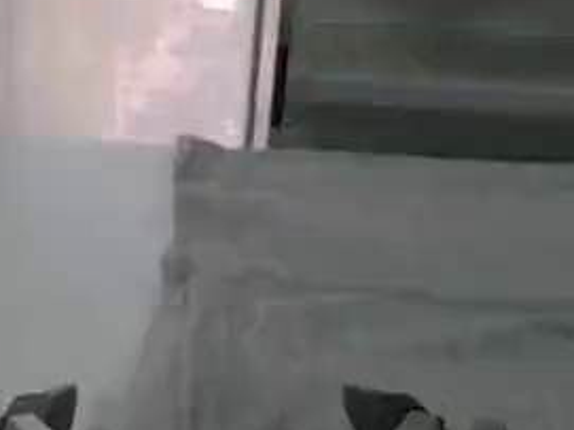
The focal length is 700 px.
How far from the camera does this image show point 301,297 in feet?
1.049

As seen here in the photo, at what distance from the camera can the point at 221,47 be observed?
5.104ft

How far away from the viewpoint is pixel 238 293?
31.7 cm

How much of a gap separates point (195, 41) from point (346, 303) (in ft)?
4.347

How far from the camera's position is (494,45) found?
4.291ft

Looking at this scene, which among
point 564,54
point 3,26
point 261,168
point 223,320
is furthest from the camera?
point 3,26

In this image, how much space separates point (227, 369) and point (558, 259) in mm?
207

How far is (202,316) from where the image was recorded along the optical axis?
0.296 metres

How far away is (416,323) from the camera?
0.313m

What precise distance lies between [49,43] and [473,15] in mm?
903

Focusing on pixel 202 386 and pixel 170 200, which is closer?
pixel 202 386

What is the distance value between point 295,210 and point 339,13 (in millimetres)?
1034

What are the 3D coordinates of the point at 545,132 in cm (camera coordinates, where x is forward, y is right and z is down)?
(144.8, 48.7, -15.8)

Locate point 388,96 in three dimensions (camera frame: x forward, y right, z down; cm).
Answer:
(102.9, 13.8, -16.7)

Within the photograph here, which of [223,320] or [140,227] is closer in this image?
[223,320]

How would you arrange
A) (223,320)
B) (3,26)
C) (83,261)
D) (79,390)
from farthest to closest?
(3,26) > (83,261) > (223,320) > (79,390)

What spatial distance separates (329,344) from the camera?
28.8 centimetres

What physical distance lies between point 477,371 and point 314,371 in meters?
0.064

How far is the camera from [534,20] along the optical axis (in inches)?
55.23

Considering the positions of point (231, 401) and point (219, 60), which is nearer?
point (231, 401)

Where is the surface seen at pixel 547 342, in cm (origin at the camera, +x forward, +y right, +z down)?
(31.2, 10.7, 5.3)

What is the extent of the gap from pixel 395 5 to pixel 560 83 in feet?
1.280

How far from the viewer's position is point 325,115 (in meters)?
1.408
